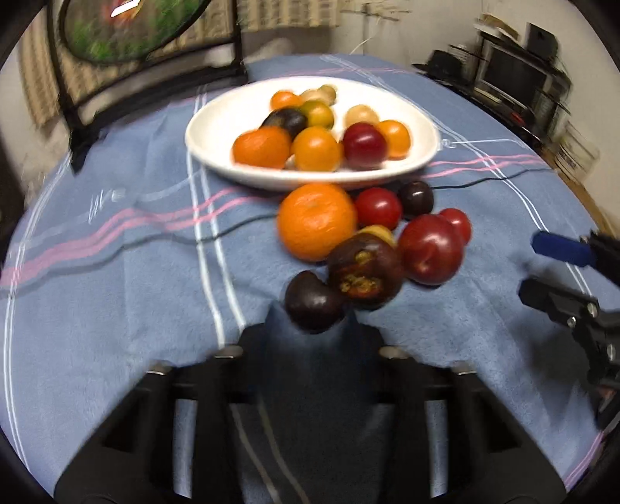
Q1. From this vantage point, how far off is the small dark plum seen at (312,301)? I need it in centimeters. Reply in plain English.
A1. From the viewpoint of this photo, the small dark plum seen at (312,301) is 10.8 centimeters away.

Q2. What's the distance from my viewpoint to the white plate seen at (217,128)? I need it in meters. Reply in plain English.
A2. The white plate seen at (217,128) is at a depth of 0.221 meters.

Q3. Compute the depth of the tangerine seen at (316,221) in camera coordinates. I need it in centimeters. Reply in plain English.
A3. In camera coordinates, the tangerine seen at (316,221) has a depth of 12.3 centimeters.

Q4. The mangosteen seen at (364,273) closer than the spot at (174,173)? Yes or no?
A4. Yes

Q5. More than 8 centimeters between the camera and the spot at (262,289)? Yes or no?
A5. Yes

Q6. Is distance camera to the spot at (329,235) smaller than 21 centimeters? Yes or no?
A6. Yes

